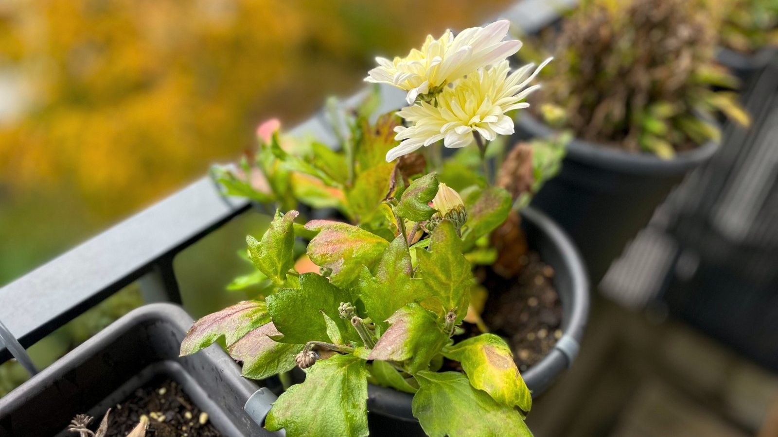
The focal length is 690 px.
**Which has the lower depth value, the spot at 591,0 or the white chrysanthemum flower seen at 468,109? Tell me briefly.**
The nearer one is the white chrysanthemum flower seen at 468,109.

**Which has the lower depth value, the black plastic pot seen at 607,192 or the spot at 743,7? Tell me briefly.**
The nearer one is the black plastic pot seen at 607,192.

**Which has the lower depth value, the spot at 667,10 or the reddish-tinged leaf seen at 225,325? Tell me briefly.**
The nearer one is the reddish-tinged leaf seen at 225,325.

